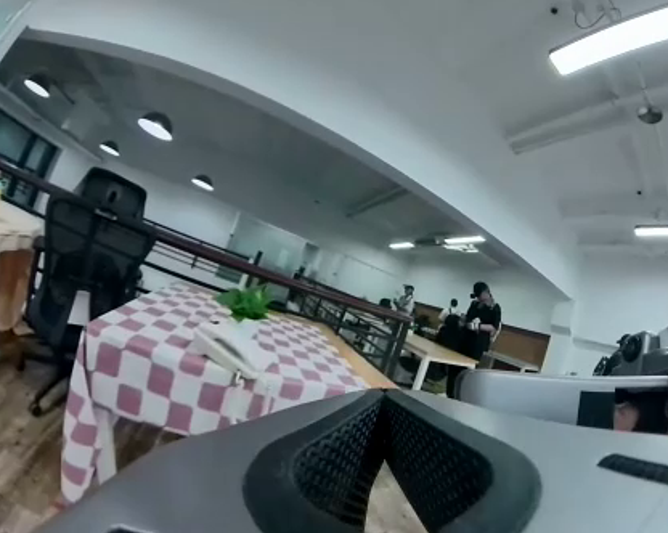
The distance between the camera and the surface at (291, 333) comes out to 1.19 m.
Comparing how far the surface at (556, 196) and the surface at (522, 87) are from the camera, the nearer is the surface at (522, 87).
Seen from the camera, the surface at (538, 268) lies further off than the surface at (320, 366) by about 1.68 m.
